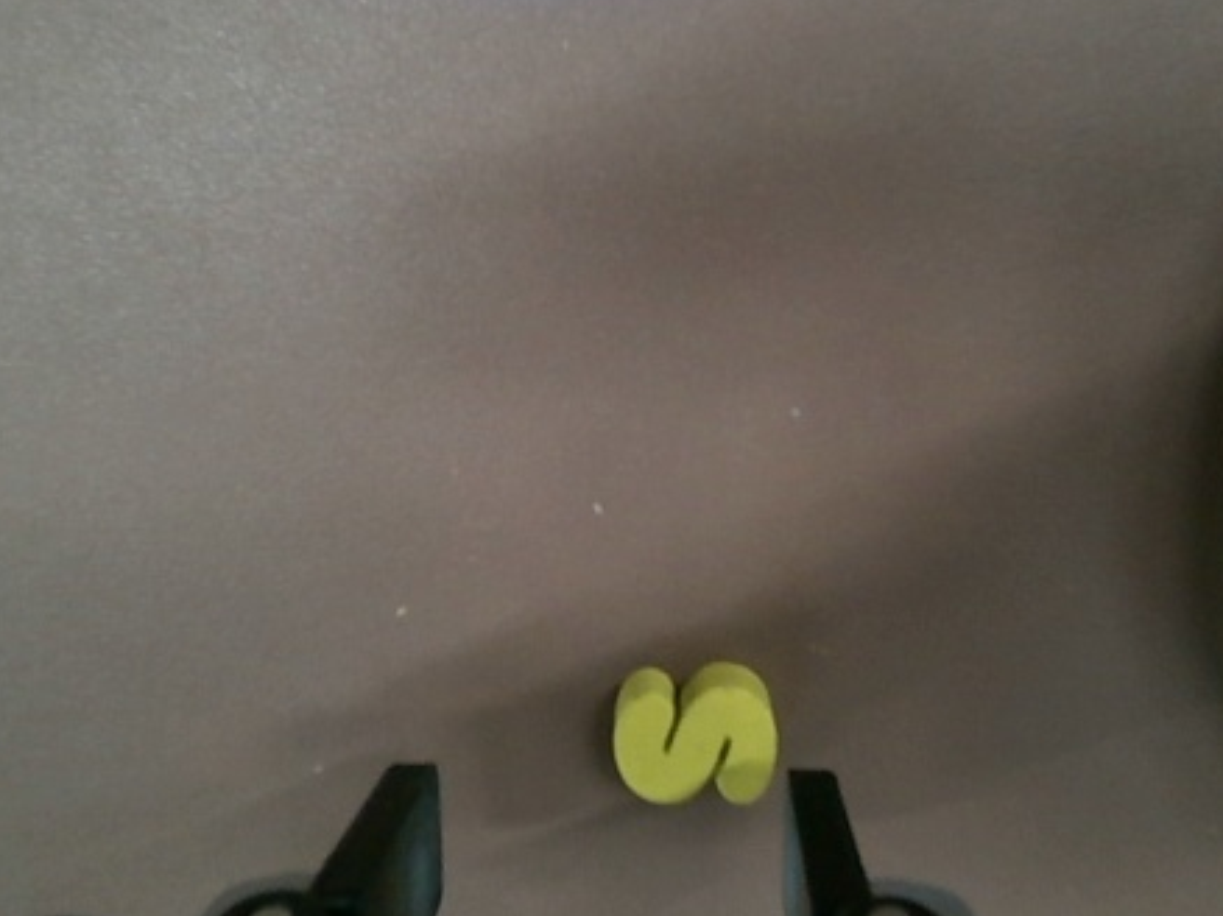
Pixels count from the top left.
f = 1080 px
Operator: How wide is the yellow letter at x=721, y=738, for grasping purposes, in metres? Leave out the unit.
Robot: 0.024
Operator: Please tell me the depth of the yellow letter at x=721, y=738 as seen from the camera. Give it in metres. Leave out the unit.
Robot: 0.162
